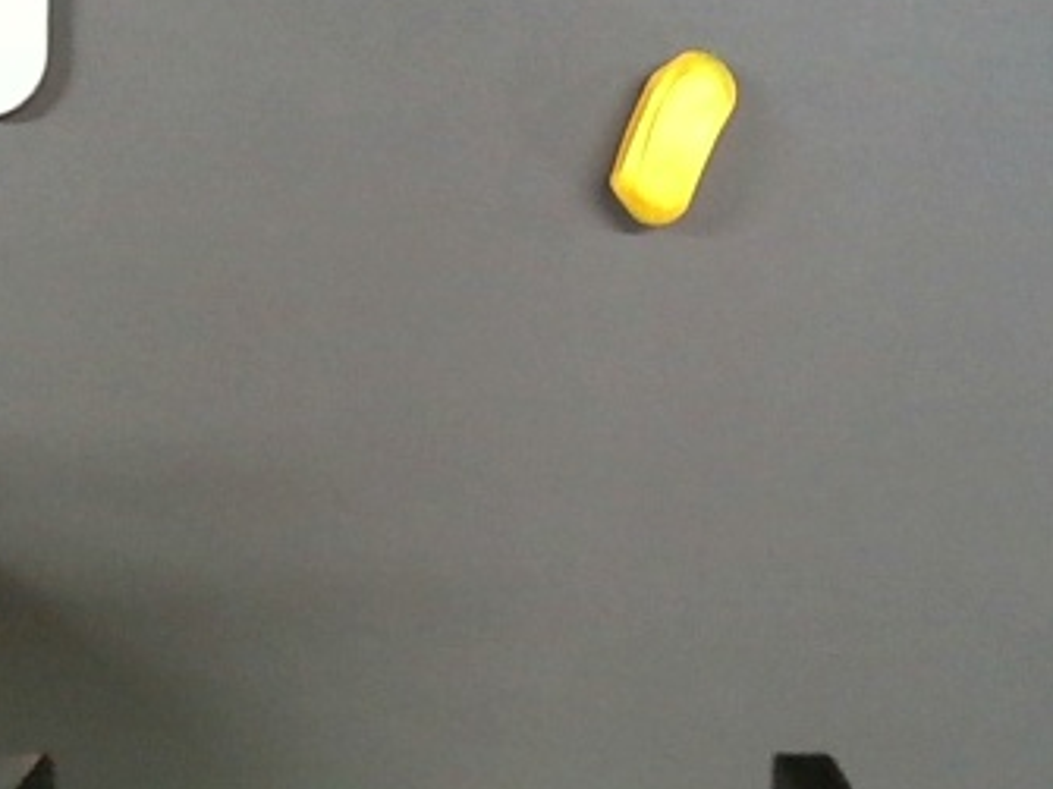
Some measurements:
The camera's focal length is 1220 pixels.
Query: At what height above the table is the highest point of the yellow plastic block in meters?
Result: Its top is 0.047 meters up.
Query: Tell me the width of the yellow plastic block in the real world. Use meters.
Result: roughly 0.038 meters
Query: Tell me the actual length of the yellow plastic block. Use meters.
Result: 0.080 meters or so.
